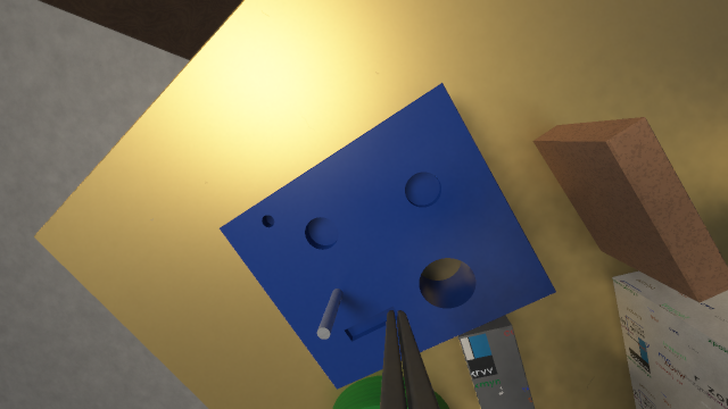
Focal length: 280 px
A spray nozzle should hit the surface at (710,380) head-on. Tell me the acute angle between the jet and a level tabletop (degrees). ~0°
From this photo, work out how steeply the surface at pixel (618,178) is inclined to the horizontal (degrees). ~90°
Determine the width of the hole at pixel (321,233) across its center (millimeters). ~19 mm
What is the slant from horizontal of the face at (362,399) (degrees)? ~90°
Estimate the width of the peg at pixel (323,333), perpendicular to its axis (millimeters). ~6 mm
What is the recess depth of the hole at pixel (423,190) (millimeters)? ~5 mm
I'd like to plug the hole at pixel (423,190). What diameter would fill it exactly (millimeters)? ~18 mm
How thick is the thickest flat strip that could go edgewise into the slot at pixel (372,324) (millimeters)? ~9 mm
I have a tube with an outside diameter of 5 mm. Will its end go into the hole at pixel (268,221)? yes
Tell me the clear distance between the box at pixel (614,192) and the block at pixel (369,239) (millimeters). ~35 mm
